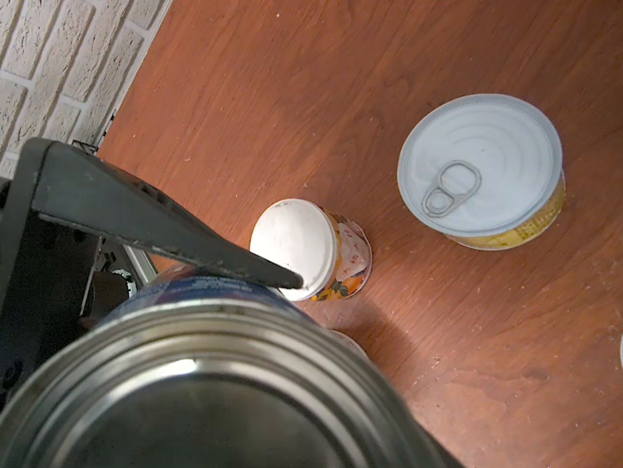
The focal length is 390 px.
Can you tell if point (112, 64) is closer to the camera than point (313, 84)? (yes/no)
No
how far is point (313, 84) from point (619, 310) in real life
Reply in plain English.
About 10.1 inches apart.
How far is point (375, 194) from me, looking through this camera? Reply in plain English.
About 13.1 inches.
Need to know how much deeper point (240, 74) is than point (619, 310). Reply in plain English.
About 6.2 inches further away.
What is the distance between the camera and point (474, 148)? Reply in plain English.
Depth: 9.6 inches.
Depth reading at point (17, 286)? Reply in plain English.
The camera is 3.6 inches from point (17, 286).
